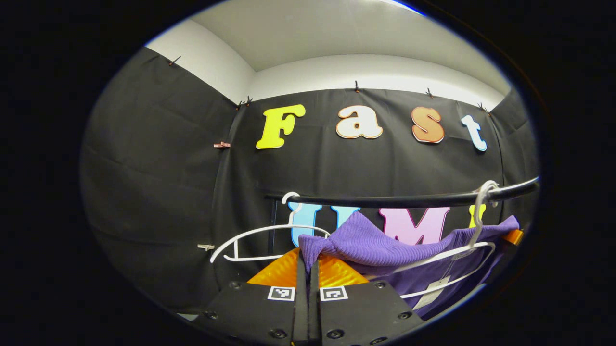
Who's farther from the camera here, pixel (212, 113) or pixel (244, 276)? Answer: Pixel (212, 113).
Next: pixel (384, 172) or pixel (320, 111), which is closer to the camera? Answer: Pixel (384, 172).
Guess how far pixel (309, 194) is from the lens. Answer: Around 0.672 m.
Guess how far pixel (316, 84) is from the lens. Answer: Around 1.206 m.
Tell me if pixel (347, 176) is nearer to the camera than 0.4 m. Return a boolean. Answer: False
